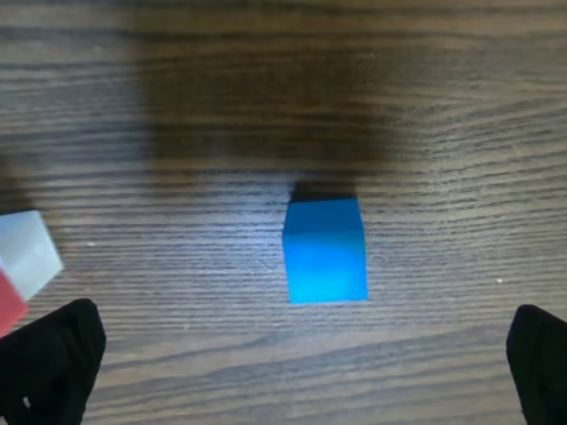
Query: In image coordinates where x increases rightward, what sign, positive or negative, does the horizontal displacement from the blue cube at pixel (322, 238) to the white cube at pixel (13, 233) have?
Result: Negative
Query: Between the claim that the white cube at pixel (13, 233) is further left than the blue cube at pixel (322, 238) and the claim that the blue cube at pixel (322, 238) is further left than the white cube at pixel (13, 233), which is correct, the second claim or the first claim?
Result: The first claim
